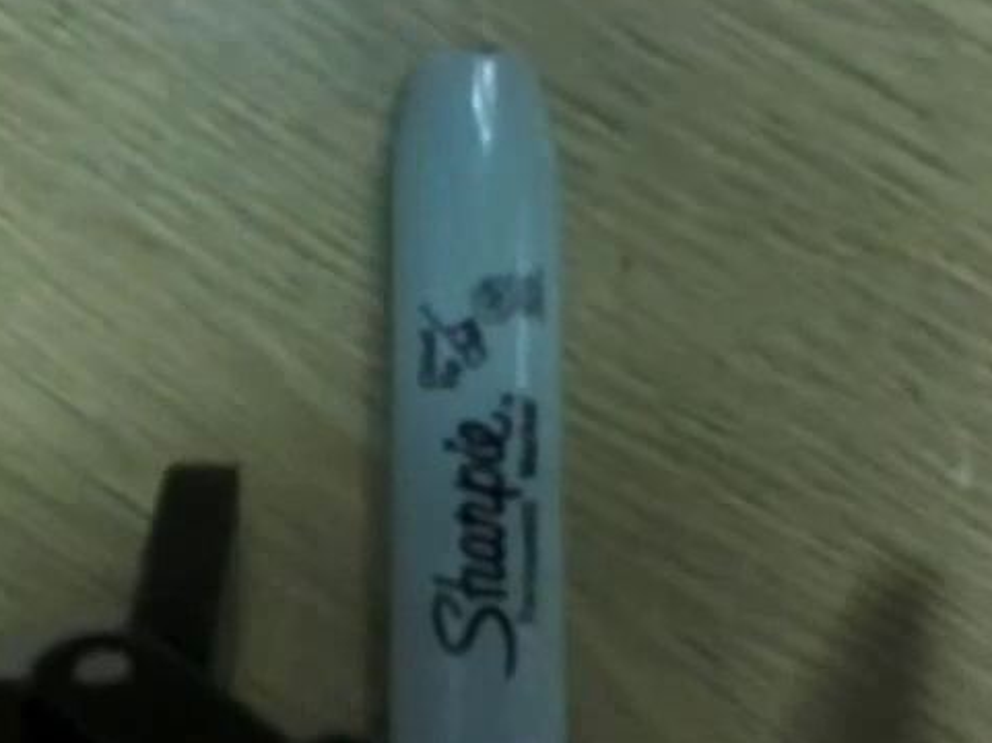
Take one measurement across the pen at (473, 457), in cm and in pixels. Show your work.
Actual span ≈ 2.0 cm
Endpoints: (391, 459), (560, 456)
Span in the image = √((560 - 391)² + (459 - 456)²) = 169 px
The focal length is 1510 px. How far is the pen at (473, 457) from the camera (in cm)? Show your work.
Distance from the camera = focal length · actual span / span in the image = 1510 · 2.0 / 169 = 17.9 cm
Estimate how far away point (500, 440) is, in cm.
17.6
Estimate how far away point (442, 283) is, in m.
0.174
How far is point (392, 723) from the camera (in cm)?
19.1
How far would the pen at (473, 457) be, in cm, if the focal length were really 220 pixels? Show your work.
Distance from the camera = focal length · actual span / span in the image = 220 · 2.0 / 169 = 2.6 cm
